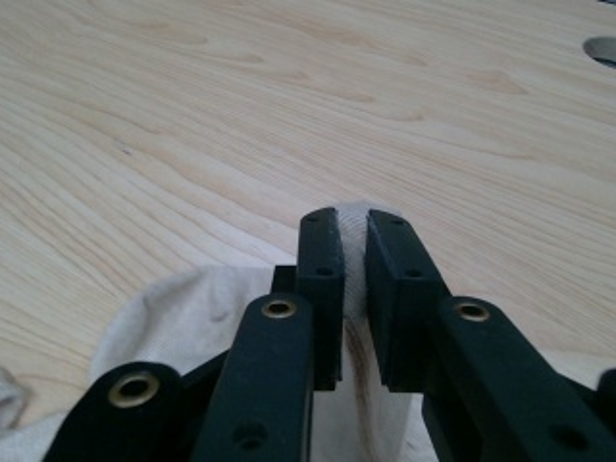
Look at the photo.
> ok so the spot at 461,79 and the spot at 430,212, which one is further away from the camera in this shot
the spot at 461,79
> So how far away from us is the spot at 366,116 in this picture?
~24.6 centimetres
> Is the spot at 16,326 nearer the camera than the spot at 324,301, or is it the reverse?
the spot at 324,301
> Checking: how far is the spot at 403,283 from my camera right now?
~7.4 centimetres
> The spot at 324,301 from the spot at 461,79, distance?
~24.7 centimetres
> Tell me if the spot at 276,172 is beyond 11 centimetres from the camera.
yes
